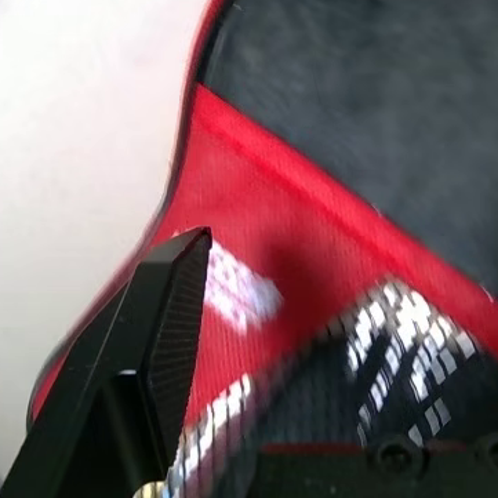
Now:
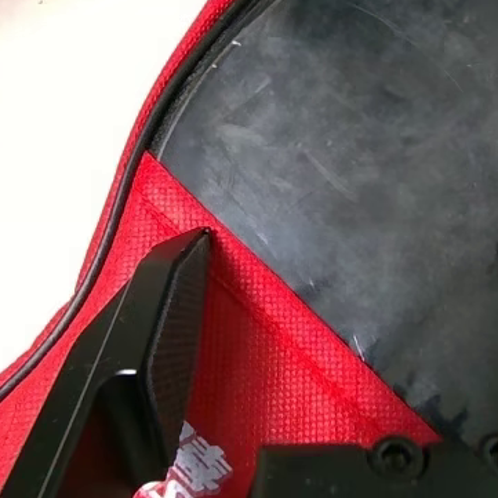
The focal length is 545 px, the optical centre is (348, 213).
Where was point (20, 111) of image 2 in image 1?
[105, 75]
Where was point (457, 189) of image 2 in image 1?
[446, 68]
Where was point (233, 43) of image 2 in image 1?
out of view
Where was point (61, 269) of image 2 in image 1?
[153, 186]
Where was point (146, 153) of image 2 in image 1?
[200, 86]
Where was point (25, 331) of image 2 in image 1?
[135, 235]
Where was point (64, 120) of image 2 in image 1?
[137, 76]
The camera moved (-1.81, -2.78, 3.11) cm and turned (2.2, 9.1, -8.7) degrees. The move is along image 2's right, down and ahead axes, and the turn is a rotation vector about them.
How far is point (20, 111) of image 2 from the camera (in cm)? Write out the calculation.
Match in image 1: (105, 75)
Lens distortion: small
Corrected for the turn = (105, 75) rotated by (-2.2, -9.1, 8.7) degrees = (21, 42)
Parallax in y = 42 - 111 = -69 px
Pixels from centre = 42 - 213 = -171 px
Depth = (focal length * move down - pixels from centre * move ahead) / parallax = (545 * (-2.78) - (-171) * 3.11) / (-69) = (-1515.1 - (-531.81)) / (-69) = -983.29 / (-69) = 14.3 cm
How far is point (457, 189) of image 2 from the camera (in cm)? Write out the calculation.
Match in image 1: (446, 68)
Lens distortion: small
Corrected for the turn = (446, 68) rotated by (-2.2, -9.1, 8.7) degrees = (377, 102)
Parallax in y = 102 - 189 = -87 px
Pixels from centre = 102 - 213 = -111 px
Depth = (focal length * move down - pixels from centre * move ahead) / parallax = (545 * (-2.78) - (-111) * 3.11) / (-87) = (-1515.1 - (-345.21)) / (-87) = -1169.89 / (-87) = 13.4 cm
